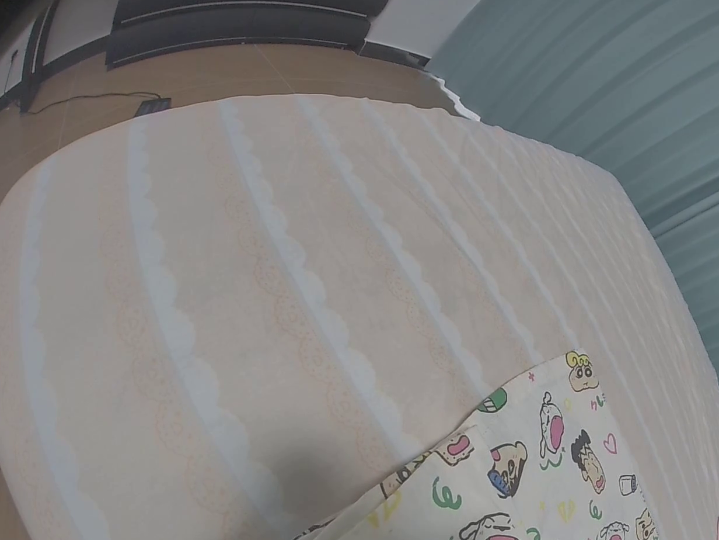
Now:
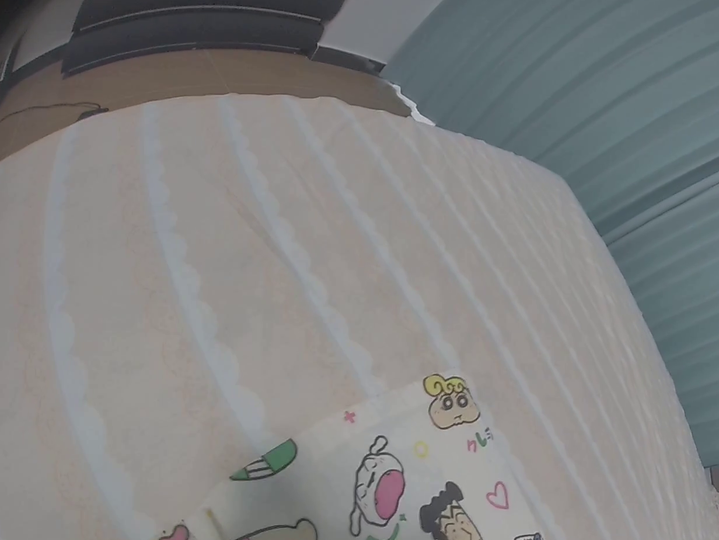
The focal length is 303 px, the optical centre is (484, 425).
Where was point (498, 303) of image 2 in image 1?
[593, 298]
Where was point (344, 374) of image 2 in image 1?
[520, 346]
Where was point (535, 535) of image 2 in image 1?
[632, 476]
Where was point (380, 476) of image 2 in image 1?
[551, 418]
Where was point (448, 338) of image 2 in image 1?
[570, 325]
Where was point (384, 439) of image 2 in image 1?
[549, 394]
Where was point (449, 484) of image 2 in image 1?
[583, 431]
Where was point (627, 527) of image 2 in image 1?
[683, 489]
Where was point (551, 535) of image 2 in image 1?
[639, 480]
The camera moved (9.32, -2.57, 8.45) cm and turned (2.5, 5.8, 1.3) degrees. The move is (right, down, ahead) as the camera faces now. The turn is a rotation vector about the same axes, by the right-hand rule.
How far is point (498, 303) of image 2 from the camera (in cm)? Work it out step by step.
Match in image 1: (593, 298)
Lens distortion: too large to triangulate
Depth ≈ 32.9 cm
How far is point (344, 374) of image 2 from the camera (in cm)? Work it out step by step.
Match in image 1: (520, 346)
Lens distortion: too large to triangulate
Depth ≈ 18.2 cm
